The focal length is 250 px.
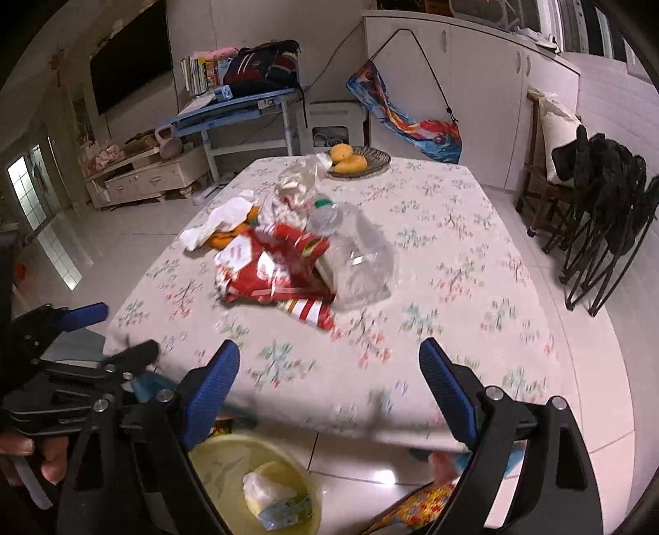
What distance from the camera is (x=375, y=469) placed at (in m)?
0.43

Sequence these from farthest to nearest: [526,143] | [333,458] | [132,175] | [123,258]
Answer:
[132,175]
[123,258]
[526,143]
[333,458]

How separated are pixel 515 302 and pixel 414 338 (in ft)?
0.40

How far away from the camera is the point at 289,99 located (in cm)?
106.5

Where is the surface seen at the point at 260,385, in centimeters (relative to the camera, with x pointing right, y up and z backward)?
(-5.4, -8.5, -18.1)

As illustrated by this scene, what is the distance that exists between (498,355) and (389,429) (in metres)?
0.11

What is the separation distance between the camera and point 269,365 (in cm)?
19.3

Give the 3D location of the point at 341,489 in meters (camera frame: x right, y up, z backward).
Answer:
(0.025, -0.461, -0.403)

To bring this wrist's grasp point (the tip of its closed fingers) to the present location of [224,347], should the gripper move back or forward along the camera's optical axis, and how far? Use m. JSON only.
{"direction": "back", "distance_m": 0.028}

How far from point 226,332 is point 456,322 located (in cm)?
21.1

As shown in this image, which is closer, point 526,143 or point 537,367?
point 537,367

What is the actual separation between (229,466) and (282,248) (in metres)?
0.43

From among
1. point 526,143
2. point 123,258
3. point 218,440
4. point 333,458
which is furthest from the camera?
point 123,258

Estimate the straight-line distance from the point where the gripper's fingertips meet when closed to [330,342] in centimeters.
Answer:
7.9

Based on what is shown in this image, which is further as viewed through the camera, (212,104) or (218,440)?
(212,104)

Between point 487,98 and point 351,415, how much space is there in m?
1.40

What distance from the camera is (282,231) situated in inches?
8.53

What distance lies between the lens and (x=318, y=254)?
19.3 cm

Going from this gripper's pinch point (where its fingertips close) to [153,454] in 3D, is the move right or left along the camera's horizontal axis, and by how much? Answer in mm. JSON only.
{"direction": "left", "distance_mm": 48}

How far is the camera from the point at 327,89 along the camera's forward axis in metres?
1.19

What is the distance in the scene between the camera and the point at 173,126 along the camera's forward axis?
104.6 cm

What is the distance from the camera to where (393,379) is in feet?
0.58

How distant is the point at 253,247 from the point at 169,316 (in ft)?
0.41

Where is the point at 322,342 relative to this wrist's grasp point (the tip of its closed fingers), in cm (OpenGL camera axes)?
(-0.7, -1.9, -7.7)

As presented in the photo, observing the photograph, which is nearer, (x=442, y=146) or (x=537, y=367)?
(x=537, y=367)

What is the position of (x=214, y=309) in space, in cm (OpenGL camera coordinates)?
(-11.7, -3.3, -23.9)

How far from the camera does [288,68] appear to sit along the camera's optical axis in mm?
860
